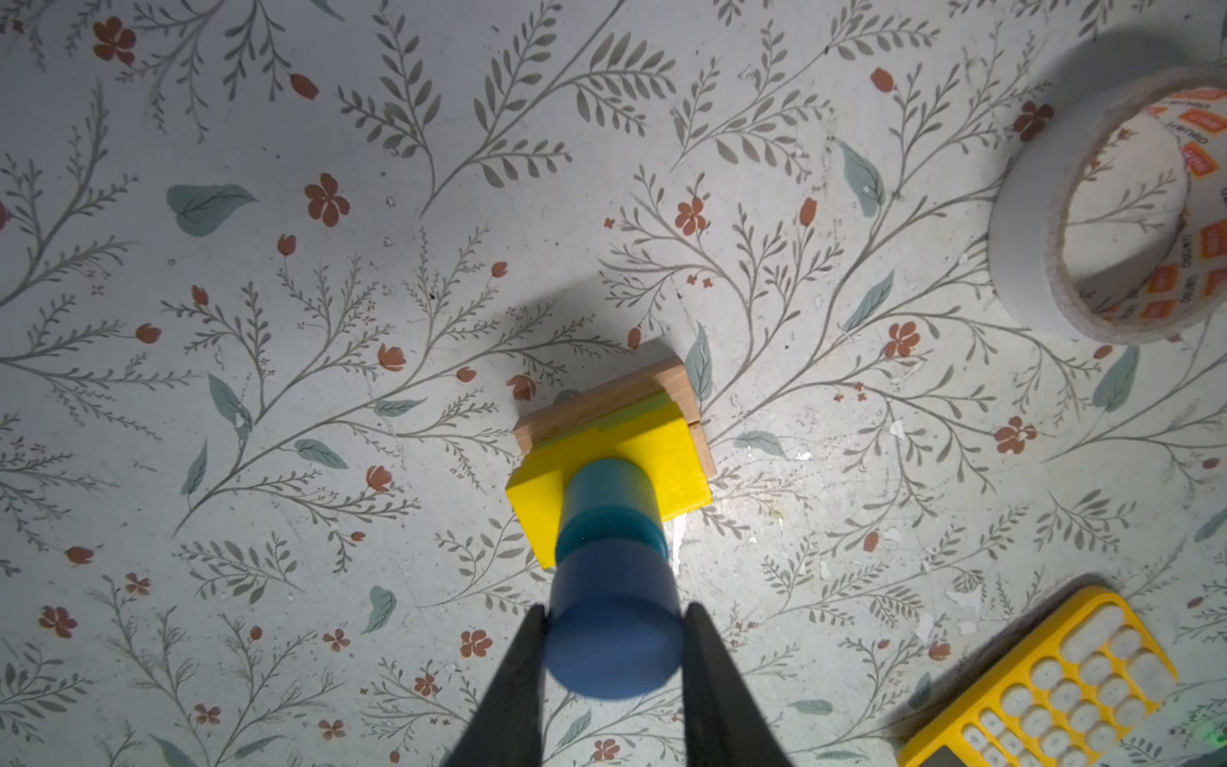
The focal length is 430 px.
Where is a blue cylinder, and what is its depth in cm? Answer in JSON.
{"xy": [615, 611], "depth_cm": 8.5}
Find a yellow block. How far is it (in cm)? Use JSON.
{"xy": [641, 433], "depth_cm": 13.4}
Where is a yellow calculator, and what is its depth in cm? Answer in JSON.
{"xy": [1084, 677], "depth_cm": 22.3}
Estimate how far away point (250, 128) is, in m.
0.161
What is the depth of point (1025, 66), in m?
0.165
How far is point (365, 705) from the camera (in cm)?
22.7
